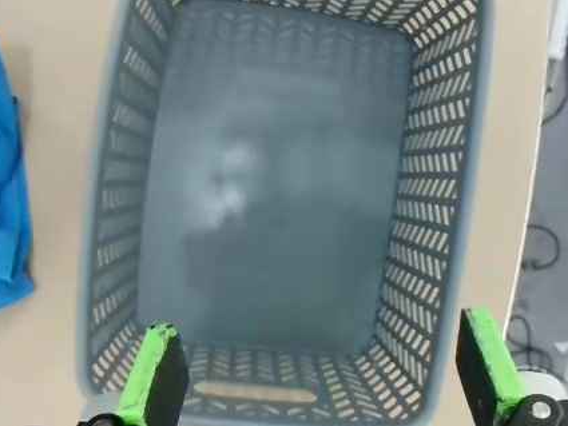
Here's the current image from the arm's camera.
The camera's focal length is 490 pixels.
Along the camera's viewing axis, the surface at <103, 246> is 11.6 in out.
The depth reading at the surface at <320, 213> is 16.4 in.
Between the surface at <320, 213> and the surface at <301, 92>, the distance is 4.1 in.
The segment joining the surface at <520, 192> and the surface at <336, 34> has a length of 9.3 in.
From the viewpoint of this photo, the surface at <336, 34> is 16.1 in away.
